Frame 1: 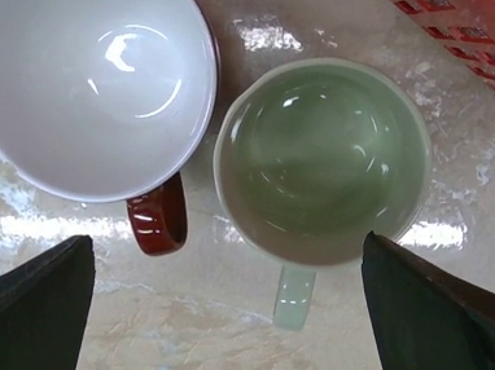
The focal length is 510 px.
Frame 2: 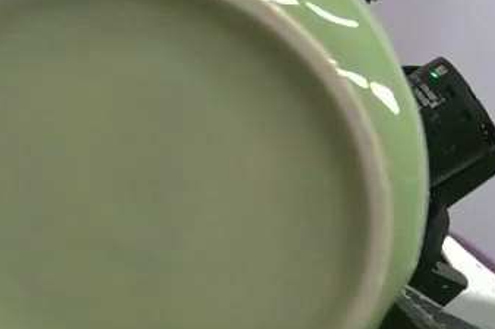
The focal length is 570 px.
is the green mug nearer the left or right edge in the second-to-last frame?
Right.
